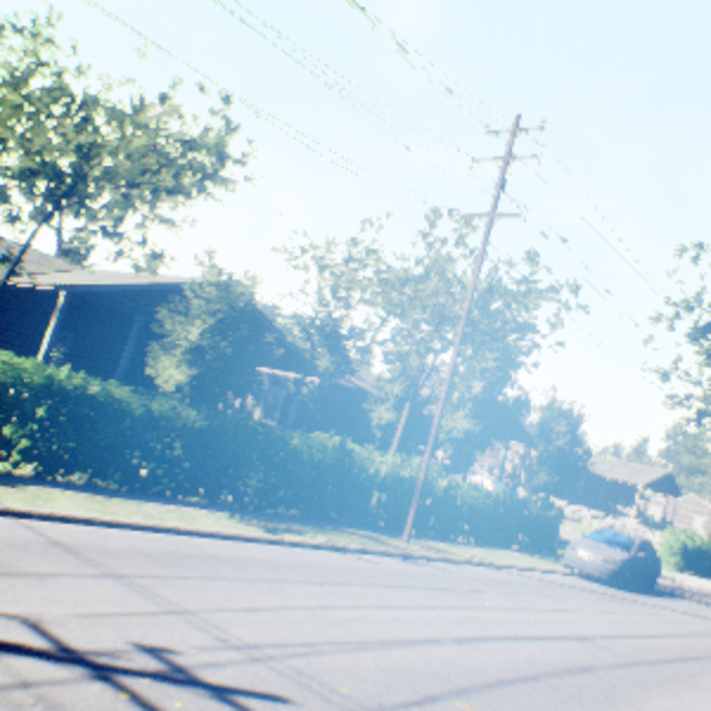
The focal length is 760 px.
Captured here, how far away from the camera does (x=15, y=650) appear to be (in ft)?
19.8

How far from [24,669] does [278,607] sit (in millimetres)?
3947

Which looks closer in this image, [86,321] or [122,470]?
[122,470]

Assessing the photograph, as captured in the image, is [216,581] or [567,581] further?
[567,581]

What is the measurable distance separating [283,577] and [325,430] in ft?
126

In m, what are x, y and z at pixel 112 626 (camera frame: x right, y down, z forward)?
(-2.04, 2.39, 7.15)

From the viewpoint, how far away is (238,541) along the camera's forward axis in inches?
545

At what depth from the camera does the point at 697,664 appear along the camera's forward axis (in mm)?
12105

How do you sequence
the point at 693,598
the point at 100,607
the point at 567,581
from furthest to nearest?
the point at 693,598, the point at 567,581, the point at 100,607

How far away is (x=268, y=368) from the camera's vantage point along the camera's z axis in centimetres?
3429

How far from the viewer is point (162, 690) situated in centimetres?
583

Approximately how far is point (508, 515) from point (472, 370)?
34.0 feet

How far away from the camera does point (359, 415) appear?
170 ft

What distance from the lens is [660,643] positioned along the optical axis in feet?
44.0

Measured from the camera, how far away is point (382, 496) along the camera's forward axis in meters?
23.1

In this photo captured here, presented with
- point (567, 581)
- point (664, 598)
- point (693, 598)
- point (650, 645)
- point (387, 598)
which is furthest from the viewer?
point (693, 598)

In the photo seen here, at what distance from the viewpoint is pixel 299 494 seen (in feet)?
63.6

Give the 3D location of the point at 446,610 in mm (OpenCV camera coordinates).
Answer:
(1491, 3937, 11682)

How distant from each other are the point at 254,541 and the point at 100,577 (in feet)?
18.0

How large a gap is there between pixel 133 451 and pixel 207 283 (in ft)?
25.9

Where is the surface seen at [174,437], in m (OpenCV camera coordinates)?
(-3.74, 1.79, 17.39)

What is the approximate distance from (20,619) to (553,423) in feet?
92.7
